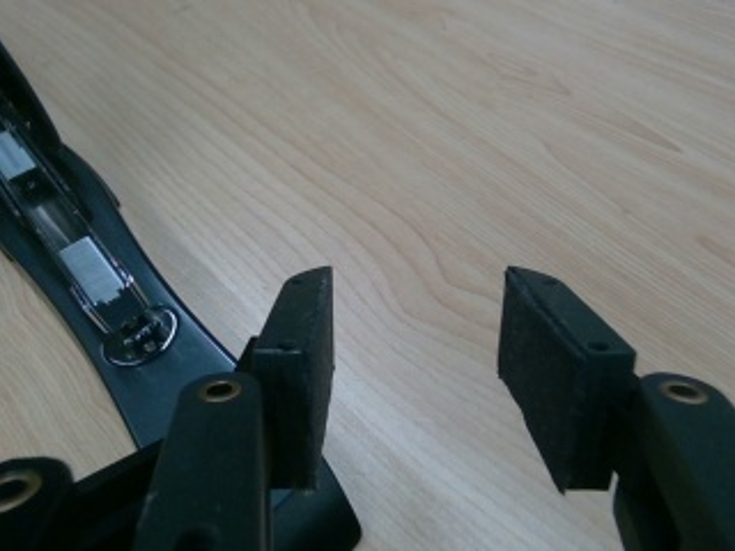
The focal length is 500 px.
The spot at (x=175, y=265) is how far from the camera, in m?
Maybe 0.230 m.
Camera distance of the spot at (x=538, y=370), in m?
0.083 m.
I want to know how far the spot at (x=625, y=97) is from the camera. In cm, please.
30.0 cm.
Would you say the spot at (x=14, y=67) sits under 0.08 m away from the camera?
no
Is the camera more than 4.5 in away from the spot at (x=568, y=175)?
yes
